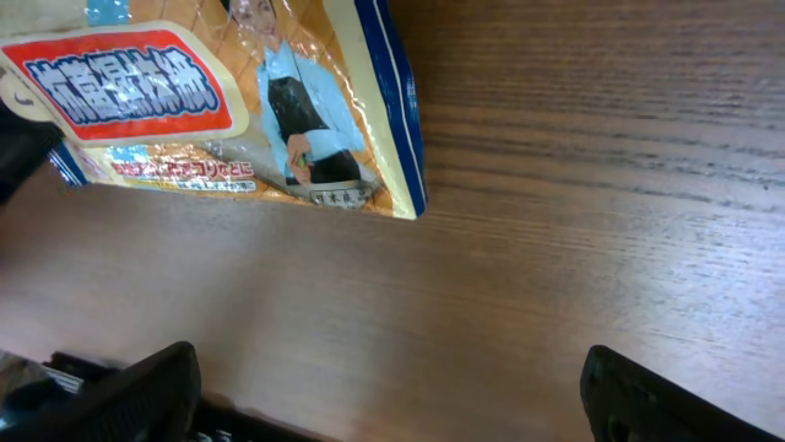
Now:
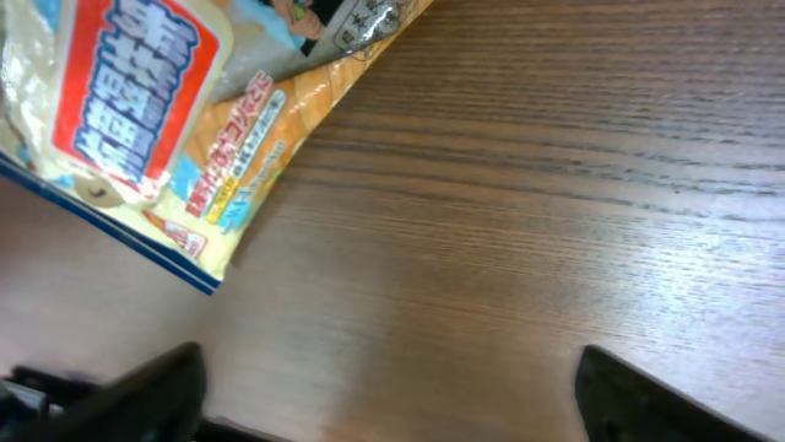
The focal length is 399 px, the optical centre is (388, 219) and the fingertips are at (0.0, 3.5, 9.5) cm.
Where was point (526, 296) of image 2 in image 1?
[583, 296]
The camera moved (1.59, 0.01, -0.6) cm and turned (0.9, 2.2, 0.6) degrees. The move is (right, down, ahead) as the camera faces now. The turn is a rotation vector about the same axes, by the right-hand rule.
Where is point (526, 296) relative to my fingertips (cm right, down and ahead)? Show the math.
Same point in image 1: (583, 296)
Lens distortion: small
Without the rotation = (583, 296) rotated by (-0.9, -2.2, -0.6) degrees = (566, 299)
Shift in x = 566 - 526 = 40 px
Pixels from centre = 566 - 388 = 178 px
Depth = (focal length * move right - pixels from centre * move ahead) / shift = (399 * 1.59 - 178 * (-0.6)) / 40 = (634.41 - (-106.8)) / 40 = 741.21 / 40 = 18.5 cm
Right of the camera = (x - centre x) * depth / focal length = (526 - 388) * 18.5 / 399 = 6.4 cm
Down from the camera = (y - centre y) * depth / focal length = (296 - 219) * 18.5 / 399 = 3.6 cm
Offset = (right, down, depth) - fingertips = (6.4, 3.6, 18.5) - (0.0, 3.5, 9.5) = (6.4, 0.1, 9.0) cm
If I closed now, would that point be between the fingertips? no
